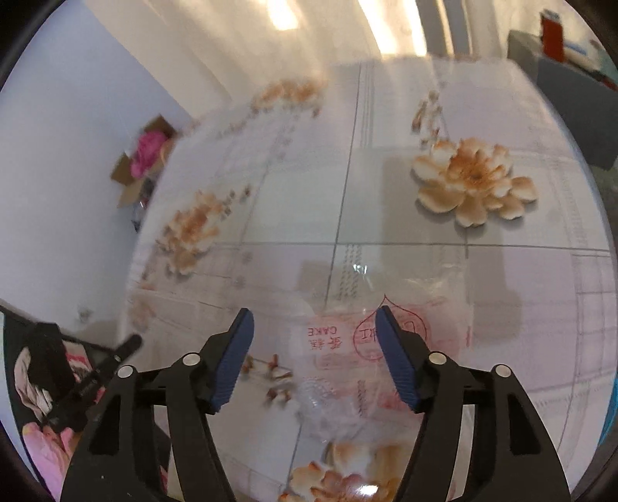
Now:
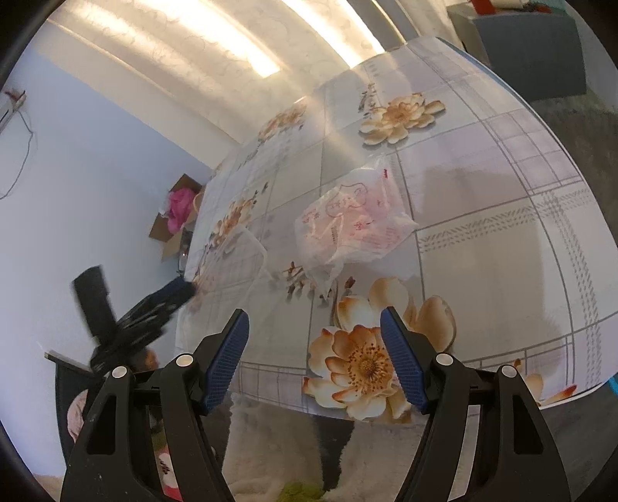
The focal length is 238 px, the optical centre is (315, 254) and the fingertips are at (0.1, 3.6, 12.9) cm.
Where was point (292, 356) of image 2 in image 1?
[269, 467]
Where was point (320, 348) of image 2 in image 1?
[306, 476]
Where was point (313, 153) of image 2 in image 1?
[327, 169]
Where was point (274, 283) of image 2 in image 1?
[247, 370]
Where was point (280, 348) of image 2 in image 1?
[253, 451]
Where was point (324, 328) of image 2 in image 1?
[313, 461]
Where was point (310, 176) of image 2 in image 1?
[318, 214]
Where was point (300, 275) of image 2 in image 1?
[286, 383]
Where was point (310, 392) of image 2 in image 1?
out of view
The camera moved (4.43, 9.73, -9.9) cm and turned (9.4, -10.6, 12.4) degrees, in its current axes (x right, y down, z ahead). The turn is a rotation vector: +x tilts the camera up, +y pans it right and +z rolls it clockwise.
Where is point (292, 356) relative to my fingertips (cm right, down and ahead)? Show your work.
In image 1: (269, 467)
Lens distortion: too large to triangulate
Depth ≈ 19.8 cm
Right of the camera ≈ -2.0 cm
Down from the camera ≈ 9.1 cm
From the fingertips = (right, down, depth) - fingertips = (-2.0, 9.1, 19.8) - (0.1, 3.6, 12.9) = (-2.1, 5.5, 6.9) cm
Would closing now pinch that exact spot? no
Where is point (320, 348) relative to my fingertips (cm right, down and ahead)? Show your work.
In image 1: (306, 476)
Lens distortion: too large to triangulate
Depth ≈ 18.3 cm
Right of the camera ≈ 0.4 cm
Down from the camera ≈ 7.6 cm
From the fingertips = (right, down, depth) - fingertips = (0.4, 7.6, 18.3) - (0.1, 3.6, 12.9) = (0.3, 4.0, 5.4) cm
Would closing now pinch that exact spot? no
